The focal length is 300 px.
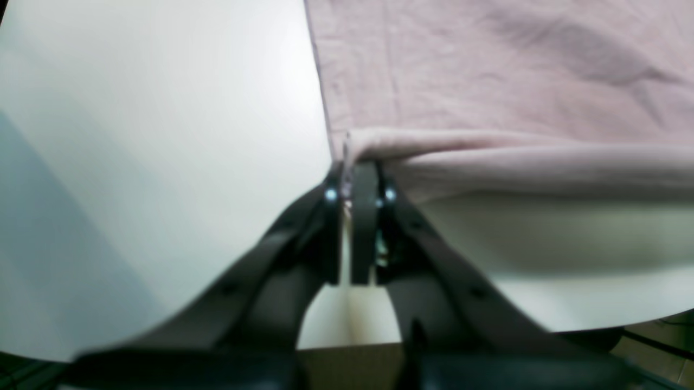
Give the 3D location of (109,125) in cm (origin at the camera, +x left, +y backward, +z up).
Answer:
(17.3, -20.8, 5.2)

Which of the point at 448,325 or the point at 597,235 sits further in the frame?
the point at 597,235

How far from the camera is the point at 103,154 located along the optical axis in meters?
0.21

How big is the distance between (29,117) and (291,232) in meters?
0.26

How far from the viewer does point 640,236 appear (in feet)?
0.74

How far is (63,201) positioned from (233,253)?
12.4 cm

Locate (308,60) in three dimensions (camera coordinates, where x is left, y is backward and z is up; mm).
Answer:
(33, -218, 102)

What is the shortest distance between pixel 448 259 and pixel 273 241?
0.150 ft

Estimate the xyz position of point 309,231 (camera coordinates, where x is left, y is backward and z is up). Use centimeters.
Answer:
(1.3, -8.7, -1.0)

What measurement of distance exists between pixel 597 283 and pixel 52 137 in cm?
41.5

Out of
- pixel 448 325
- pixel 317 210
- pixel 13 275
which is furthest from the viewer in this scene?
pixel 13 275

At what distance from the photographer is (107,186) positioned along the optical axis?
0.673 feet

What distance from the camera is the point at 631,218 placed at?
0.23 metres

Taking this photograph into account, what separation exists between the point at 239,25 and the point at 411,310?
0.23 meters

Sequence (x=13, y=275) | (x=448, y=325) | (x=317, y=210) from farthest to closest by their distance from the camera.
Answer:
(x=13, y=275)
(x=317, y=210)
(x=448, y=325)

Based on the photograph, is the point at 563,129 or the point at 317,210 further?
the point at 563,129

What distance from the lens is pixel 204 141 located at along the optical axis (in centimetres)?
21.0

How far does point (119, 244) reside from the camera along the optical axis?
8.01 inches

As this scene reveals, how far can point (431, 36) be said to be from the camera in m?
0.21

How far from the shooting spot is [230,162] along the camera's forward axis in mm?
210

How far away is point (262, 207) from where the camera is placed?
21.0 cm

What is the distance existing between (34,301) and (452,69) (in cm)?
33.4
